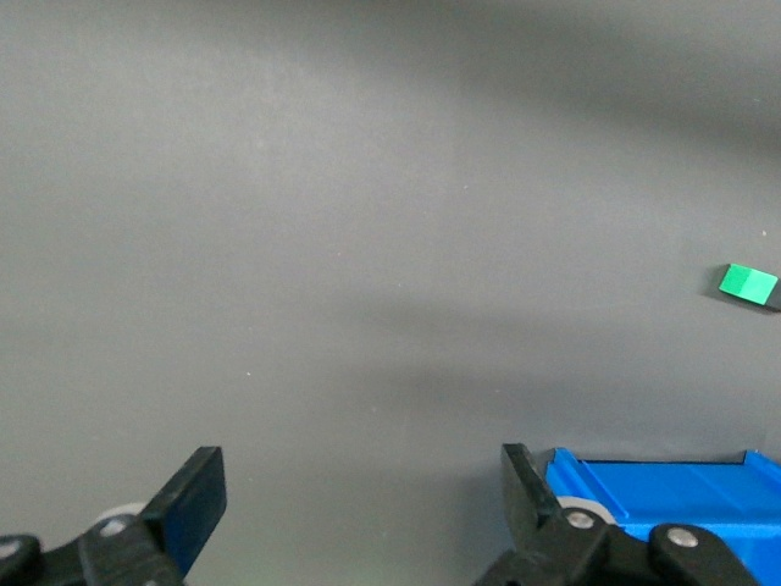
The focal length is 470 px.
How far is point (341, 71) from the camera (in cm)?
51.1
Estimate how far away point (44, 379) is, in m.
0.560
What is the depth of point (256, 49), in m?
0.500
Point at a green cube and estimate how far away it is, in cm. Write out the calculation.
Pixel: (747, 283)
Edge pixels: (744, 298), (753, 269)
Size in pixels = √((753 - 744)² + (298 - 269)²) = 30 px
True size ≈ 3.6 cm
Distance from the camera = focal length · true size / size in pixels = 470 · 3.6 / 30 = 56.4 cm
